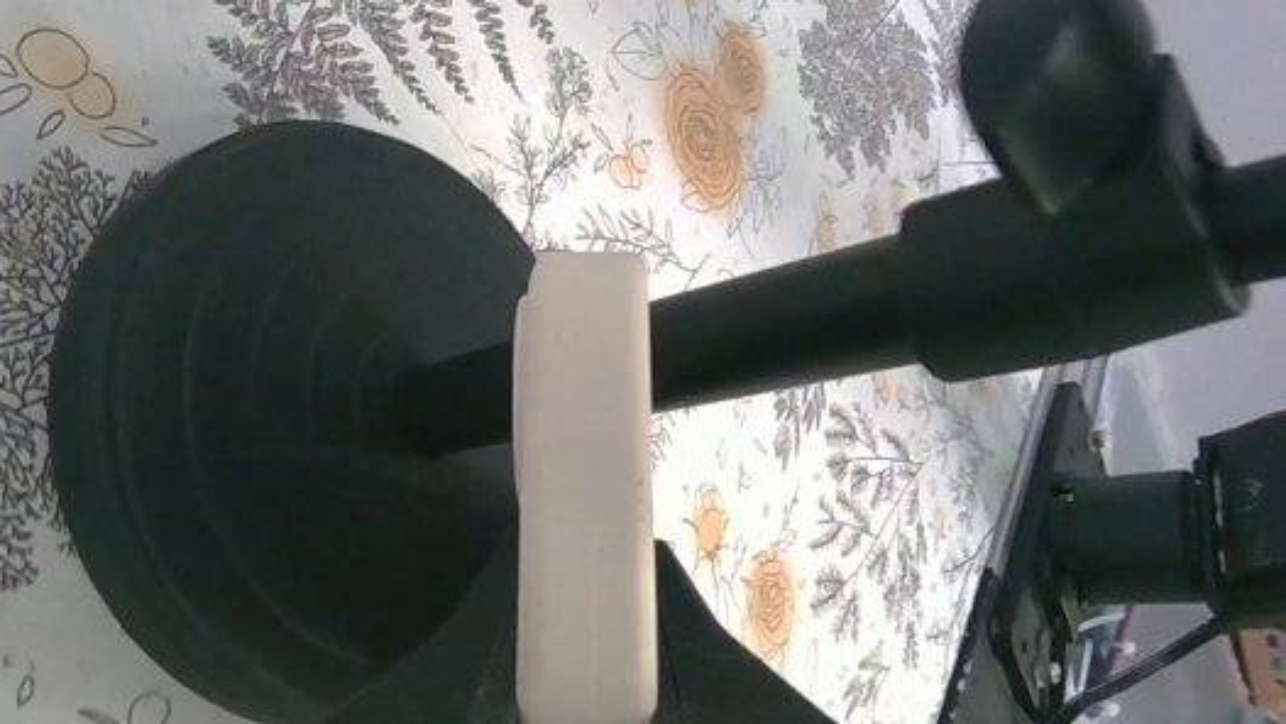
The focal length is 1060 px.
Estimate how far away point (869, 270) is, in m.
0.122
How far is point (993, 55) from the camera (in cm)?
9.9
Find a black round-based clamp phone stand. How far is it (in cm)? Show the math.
Location: (311, 262)
Edges: (264, 719), (304, 123)
Size in the image = sqrt((304 - 264)^2 + (719 - 123)^2) = 597 px
Real size: about 10.0 cm
Depth = focal length * real size / size in the image = 1060 * 10.0 / 597 = 17.8 cm
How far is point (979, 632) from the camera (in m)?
0.438
